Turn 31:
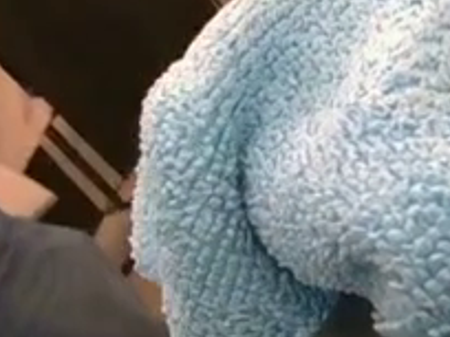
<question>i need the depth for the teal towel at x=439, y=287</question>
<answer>8 cm</answer>
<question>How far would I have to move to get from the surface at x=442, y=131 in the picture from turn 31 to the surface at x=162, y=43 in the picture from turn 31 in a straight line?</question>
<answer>262 cm</answer>
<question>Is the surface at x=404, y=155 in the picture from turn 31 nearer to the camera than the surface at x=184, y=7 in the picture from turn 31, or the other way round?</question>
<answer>The surface at x=404, y=155 in the picture from turn 31</answer>
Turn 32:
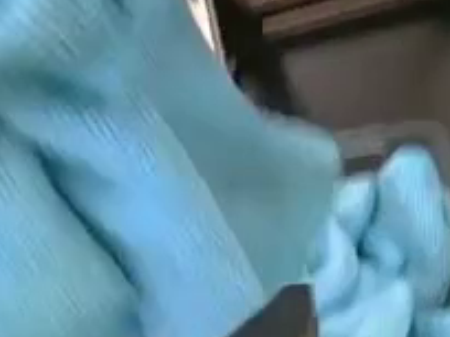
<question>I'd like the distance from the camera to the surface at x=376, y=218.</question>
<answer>38 cm</answer>
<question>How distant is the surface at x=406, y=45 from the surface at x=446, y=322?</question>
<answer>37 cm</answer>
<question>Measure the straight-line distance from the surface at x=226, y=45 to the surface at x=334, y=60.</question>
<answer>11 cm</answer>
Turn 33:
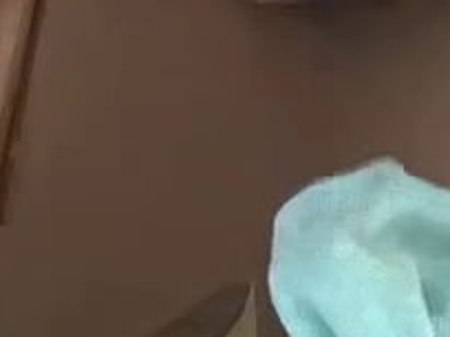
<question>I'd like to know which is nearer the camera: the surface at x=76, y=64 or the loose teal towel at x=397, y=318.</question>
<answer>The loose teal towel at x=397, y=318</answer>
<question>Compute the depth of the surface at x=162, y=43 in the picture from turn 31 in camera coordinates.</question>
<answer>266 cm</answer>
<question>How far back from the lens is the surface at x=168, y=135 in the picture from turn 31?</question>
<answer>11 cm</answer>
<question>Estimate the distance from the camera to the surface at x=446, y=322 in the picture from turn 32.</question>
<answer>33 cm</answer>
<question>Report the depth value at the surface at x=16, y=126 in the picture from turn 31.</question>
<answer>228 cm</answer>
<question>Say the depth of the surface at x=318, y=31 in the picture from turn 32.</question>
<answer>72 cm</answer>
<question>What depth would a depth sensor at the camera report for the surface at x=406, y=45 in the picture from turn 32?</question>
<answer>64 cm</answer>
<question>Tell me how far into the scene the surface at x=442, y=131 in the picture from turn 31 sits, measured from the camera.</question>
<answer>8 cm</answer>
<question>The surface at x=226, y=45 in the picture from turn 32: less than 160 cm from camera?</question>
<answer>Yes</answer>
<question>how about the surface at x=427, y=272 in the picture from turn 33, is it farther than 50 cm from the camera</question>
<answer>No</answer>
